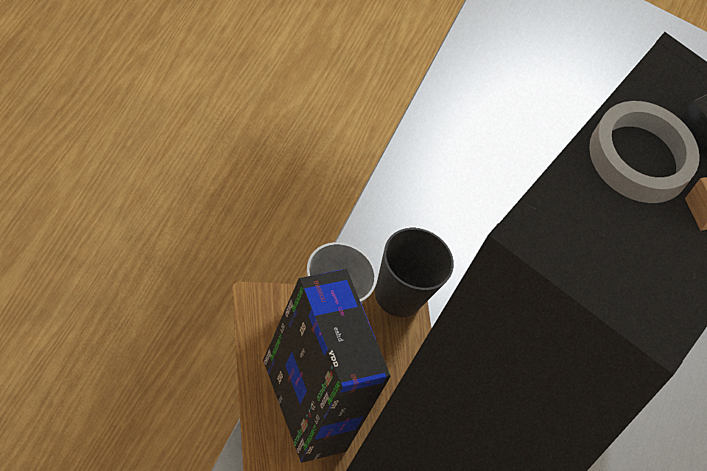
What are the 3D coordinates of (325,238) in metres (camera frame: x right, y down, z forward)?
(-0.053, 0.006, 2.965)

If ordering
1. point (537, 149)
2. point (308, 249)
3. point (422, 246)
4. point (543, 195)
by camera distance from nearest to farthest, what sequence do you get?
1. point (543, 195)
2. point (422, 246)
3. point (537, 149)
4. point (308, 249)

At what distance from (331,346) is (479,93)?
2.148 feet

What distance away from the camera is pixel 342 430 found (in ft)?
6.129

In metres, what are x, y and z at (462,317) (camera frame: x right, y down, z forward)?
(0.105, 0.079, 1.535)

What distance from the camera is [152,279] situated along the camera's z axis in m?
2.826

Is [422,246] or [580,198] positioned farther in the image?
[422,246]

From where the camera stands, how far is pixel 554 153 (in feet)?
7.472

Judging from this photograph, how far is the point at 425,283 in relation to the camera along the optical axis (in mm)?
2073

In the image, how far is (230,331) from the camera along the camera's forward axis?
9.216 feet

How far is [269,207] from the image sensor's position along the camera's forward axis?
2.972 m

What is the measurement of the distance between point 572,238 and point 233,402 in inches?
54.02

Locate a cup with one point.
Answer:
(414, 268)

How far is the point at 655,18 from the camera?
8.121 ft

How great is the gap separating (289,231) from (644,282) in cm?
155.3

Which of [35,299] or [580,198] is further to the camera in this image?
[35,299]

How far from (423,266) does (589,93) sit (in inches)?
18.21

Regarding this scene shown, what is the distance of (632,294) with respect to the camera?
143.9 centimetres
